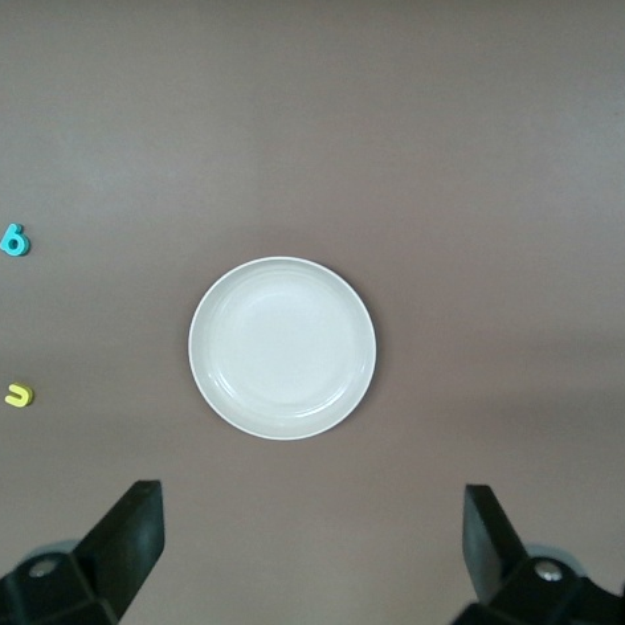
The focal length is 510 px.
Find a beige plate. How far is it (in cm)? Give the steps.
Position in the image: (282, 348)
Opposite edges: (188, 348), (376, 348)
Span in the image = 376 - 188 = 188 px
True span ~ 20.0 cm
Depth = focal length * true span / span in the image = 510 * 20.0 / 188 = 54.3 cm
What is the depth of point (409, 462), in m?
0.581
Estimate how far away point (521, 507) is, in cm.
58.5
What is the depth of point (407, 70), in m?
0.520
